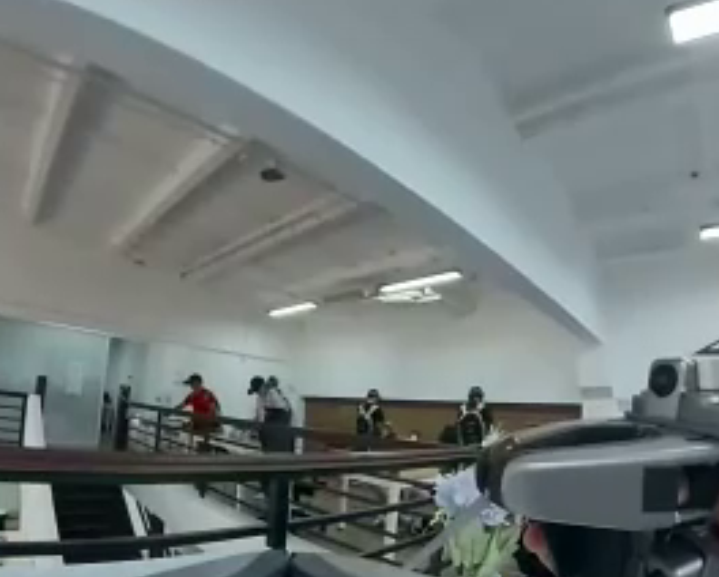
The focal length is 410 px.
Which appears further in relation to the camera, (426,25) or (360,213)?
(360,213)

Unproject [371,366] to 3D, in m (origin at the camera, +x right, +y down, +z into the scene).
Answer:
(0.197, 1.149, 6.070)

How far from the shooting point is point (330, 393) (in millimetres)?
6170

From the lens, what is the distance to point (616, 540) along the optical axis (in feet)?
0.60

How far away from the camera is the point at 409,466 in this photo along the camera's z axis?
5.579ft

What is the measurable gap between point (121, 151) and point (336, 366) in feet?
13.84

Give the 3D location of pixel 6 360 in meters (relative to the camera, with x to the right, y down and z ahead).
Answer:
(-5.016, 0.890, 4.520)

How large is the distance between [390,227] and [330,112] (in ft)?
11.58

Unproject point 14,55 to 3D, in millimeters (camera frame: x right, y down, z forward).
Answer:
(-2709, -2073, 2523)

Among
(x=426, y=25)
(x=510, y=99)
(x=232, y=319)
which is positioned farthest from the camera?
(x=232, y=319)

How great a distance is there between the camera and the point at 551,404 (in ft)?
16.39

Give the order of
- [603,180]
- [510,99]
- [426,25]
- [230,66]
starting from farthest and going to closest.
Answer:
[603,180] > [510,99] > [426,25] > [230,66]

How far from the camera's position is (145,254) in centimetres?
580.4

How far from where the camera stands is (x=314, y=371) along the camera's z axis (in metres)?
6.40

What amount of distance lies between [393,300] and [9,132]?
5295mm

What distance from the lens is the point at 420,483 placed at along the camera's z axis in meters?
2.50

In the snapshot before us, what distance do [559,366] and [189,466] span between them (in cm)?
516.9

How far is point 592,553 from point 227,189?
4.85 metres

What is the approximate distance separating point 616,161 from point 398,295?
3127 mm

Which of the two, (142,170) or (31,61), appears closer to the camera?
(31,61)

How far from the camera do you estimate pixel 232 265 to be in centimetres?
608.6

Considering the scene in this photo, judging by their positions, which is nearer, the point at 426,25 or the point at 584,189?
the point at 426,25

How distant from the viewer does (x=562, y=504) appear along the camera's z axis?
0.513 feet
